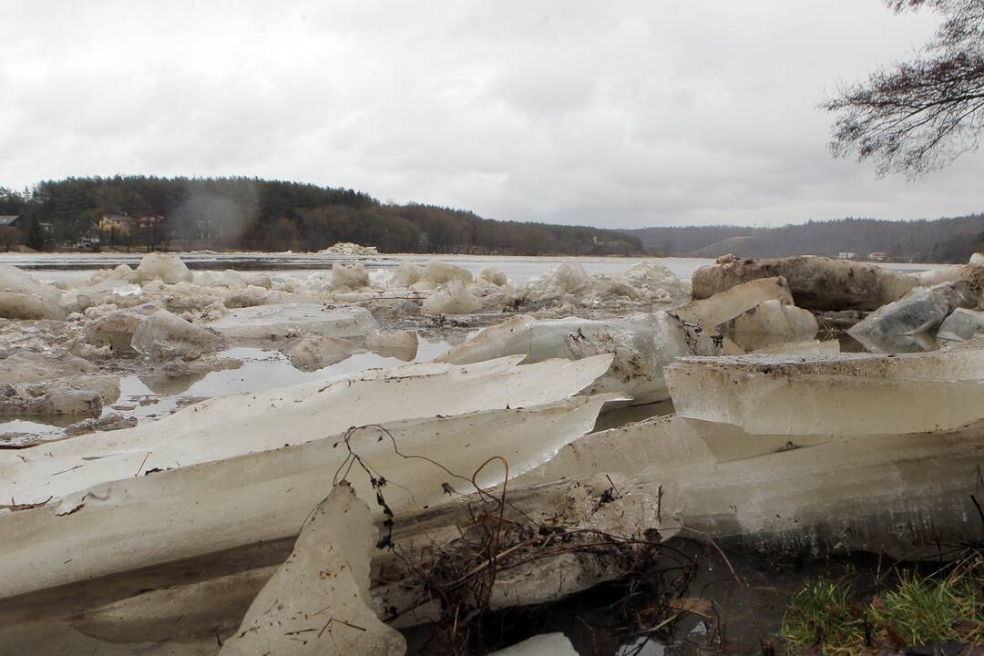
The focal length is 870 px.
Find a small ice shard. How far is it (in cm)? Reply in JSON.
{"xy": [593, 339], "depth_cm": 360.4}
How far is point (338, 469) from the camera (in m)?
1.969
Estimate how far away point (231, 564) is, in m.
2.023
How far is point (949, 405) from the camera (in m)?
2.172
